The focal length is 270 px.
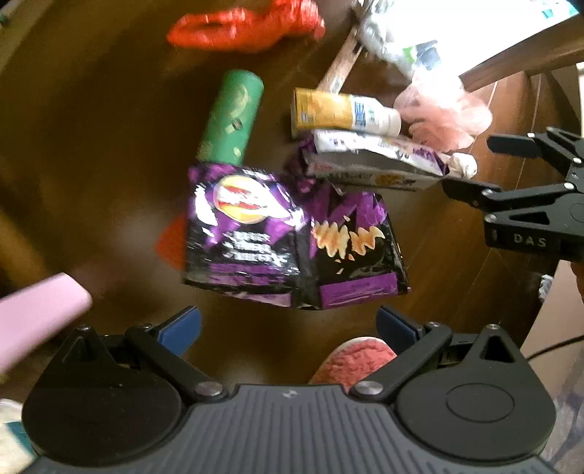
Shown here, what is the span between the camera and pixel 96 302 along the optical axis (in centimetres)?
32.4

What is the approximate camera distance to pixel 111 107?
29.3 cm

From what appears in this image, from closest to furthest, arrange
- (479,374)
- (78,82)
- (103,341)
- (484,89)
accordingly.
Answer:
(479,374) < (103,341) < (78,82) < (484,89)

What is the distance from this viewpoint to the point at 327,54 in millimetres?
315

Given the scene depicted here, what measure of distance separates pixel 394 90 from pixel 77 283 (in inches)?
21.40

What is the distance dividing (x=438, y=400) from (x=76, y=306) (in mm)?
405

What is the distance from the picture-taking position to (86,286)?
31.9 centimetres

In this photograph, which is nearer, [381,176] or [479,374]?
[479,374]

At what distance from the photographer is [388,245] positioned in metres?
0.284

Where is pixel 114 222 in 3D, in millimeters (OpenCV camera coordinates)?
(-235, -27, 318)

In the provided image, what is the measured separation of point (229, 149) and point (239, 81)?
0.288 feet

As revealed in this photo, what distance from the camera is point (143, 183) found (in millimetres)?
320

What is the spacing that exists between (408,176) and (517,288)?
0.394 m

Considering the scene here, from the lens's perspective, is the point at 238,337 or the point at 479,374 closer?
the point at 479,374

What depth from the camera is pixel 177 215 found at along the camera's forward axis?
33.1 centimetres

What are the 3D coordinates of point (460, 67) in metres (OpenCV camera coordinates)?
(0.259, -0.262, 0.283)

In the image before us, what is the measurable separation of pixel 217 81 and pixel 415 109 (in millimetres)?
268

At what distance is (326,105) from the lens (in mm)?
290

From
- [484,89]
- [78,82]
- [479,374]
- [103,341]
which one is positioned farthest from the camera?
[484,89]

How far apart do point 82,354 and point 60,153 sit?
38.5 centimetres

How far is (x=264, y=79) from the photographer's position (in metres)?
0.314

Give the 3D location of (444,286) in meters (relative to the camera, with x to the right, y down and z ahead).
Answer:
(0.248, 0.069, 0.378)
